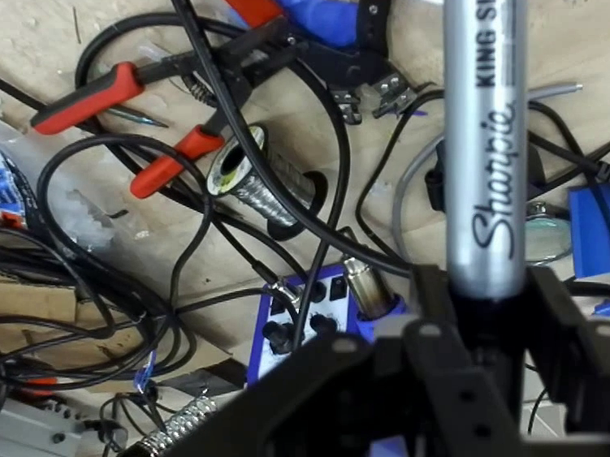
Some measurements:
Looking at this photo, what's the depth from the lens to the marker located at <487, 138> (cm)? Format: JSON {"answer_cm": 13.9}
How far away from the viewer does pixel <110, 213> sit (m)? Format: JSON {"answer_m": 0.447}
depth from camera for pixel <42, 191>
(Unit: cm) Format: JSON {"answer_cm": 38.1}
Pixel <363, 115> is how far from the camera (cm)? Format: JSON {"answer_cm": 36.1}
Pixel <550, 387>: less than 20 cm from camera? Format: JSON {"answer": true}
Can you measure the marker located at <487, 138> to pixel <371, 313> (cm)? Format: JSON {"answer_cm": 26.8}
